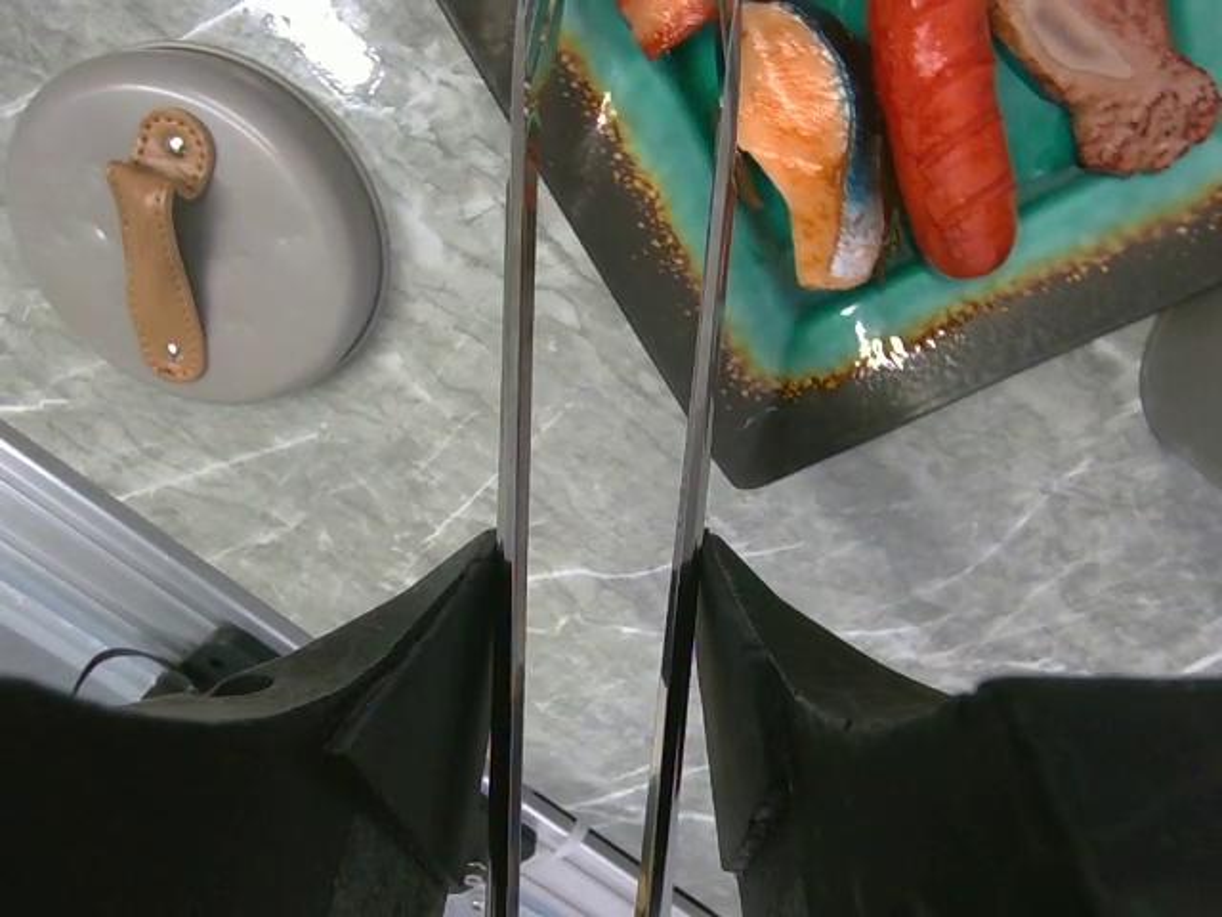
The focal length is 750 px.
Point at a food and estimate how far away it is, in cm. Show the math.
Pixel: (936, 62)
Edges: (891, 144), (1000, 126)
Size in pixels = √((1000 − 891)² + (144 − 126)²) = 110 px
Physical size ≈ 2.6 cm
Distance from the camera = focal length × physical size ÷ size in pixels = 750 × 2.6 ÷ 110 = 17.7 cm
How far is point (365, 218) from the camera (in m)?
0.231
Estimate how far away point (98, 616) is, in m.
0.328
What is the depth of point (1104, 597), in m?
0.312
